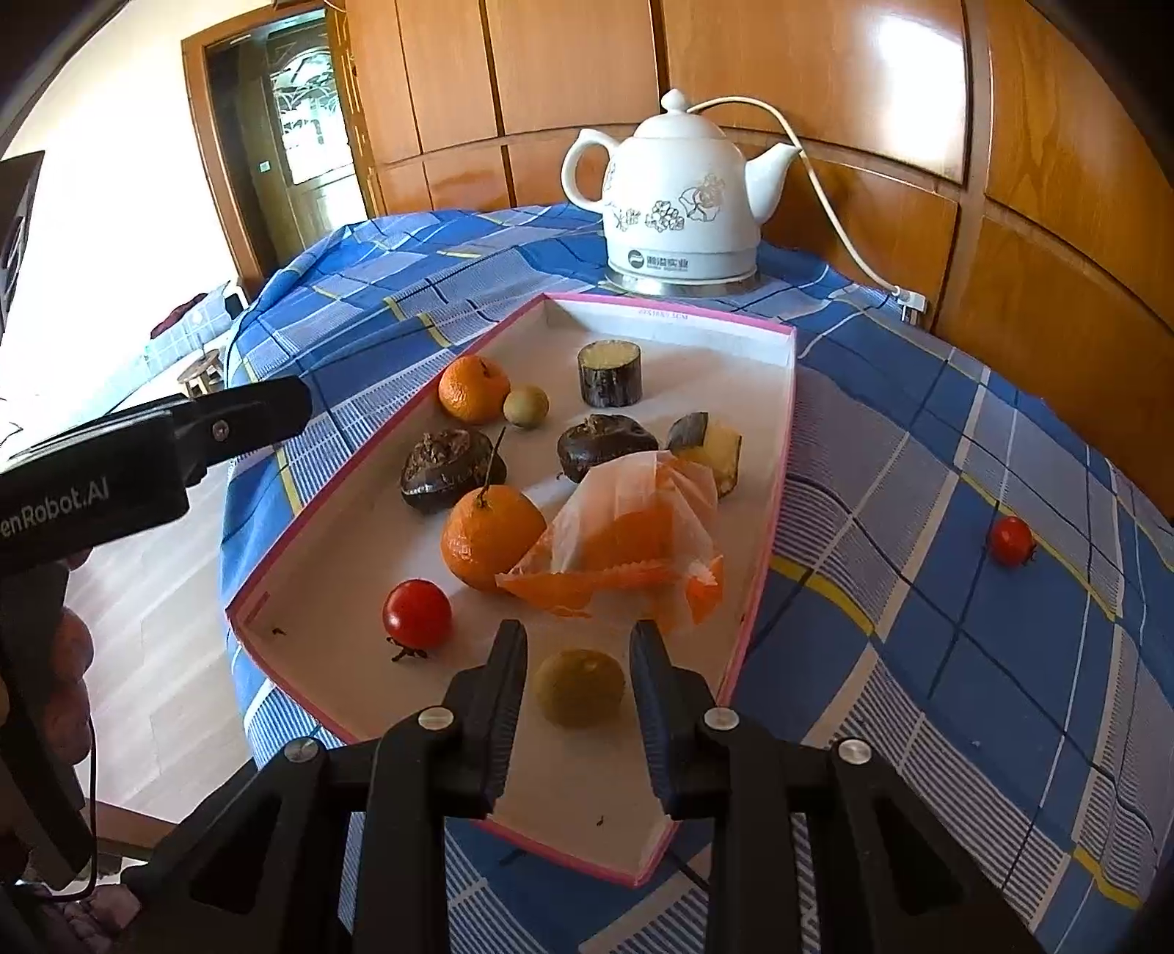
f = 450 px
**Question:** What's the depth of the yellow-green fruit at (578,687) in this frame? Measure in millimeters. No need to be exact.
**Answer:** about 135 mm

**Question:** Estimate the camera's range to the red tomato. Measure in millimeters. No need to be exact.
**Answer:** about 150 mm

**Question:** What width must the gripper clear to close on the small green fruit at (525,406)? Measure in millimeters. No need to be exact.
**Answer:** about 25 mm

**Question:** Let me know the depth of the small green fruit at (525,406). Measure in millimeters. No need to be exact.
**Answer:** about 232 mm

**Question:** Distance of the white electric kettle at (679,199) relative to the orange plastic bag at (632,530)? Measure in millimeters. No need to be exact.
**Answer:** about 310 mm

